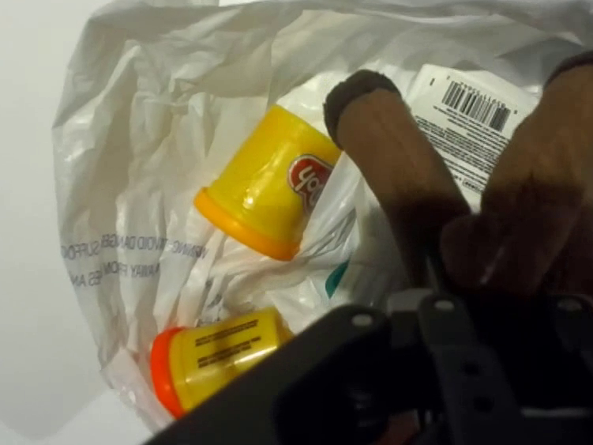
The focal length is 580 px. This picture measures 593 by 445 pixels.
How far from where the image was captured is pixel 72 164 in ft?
0.789

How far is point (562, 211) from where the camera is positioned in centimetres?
13.3

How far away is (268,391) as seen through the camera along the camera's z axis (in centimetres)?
10.0

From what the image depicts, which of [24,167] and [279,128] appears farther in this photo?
[24,167]

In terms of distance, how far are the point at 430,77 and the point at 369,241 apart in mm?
74

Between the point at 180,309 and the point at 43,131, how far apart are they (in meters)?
0.116

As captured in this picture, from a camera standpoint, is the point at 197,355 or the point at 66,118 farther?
the point at 197,355

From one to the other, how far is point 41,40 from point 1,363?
176 mm

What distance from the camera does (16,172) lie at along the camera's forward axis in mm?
319

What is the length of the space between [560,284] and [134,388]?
0.193 metres

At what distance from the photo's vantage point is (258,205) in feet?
0.788

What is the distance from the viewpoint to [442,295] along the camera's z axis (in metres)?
0.129

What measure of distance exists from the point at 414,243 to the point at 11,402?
288 mm

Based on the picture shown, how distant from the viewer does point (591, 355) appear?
0.096 metres

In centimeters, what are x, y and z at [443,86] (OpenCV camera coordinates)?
(6.0, -5.6, 23.0)

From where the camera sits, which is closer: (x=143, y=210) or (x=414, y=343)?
(x=414, y=343)

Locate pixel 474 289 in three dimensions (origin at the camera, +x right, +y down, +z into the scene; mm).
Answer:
(42, 16, 132)

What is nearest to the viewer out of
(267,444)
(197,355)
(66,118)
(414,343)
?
(267,444)

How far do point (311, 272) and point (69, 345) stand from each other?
152mm

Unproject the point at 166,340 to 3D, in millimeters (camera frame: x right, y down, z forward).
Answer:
(-58, 53, 276)

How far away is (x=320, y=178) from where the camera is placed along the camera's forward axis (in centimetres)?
24.5

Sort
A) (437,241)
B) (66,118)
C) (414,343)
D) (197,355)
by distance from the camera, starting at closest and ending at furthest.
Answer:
(414,343), (437,241), (66,118), (197,355)

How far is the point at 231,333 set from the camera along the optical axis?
269mm
